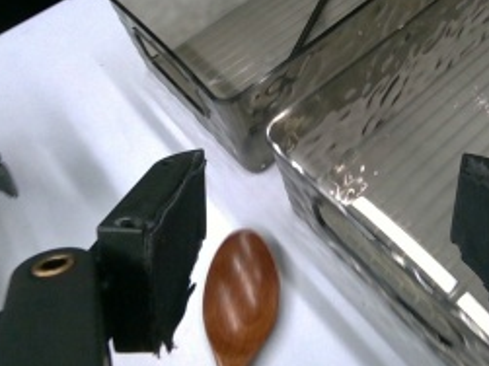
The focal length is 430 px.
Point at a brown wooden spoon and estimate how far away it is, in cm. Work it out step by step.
Location: (240, 298)
Opposite edges: (203, 302), (277, 308)
Span in the image = sqrt((277 - 203)**2 + (308 - 302)**2) = 74 px
Real span ~ 4.0 cm
Depth = focal length * real span / span in the image = 430 * 4.0 / 74 = 23.2 cm
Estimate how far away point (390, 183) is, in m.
0.26
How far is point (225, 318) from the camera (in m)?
0.22
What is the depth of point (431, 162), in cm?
26.2
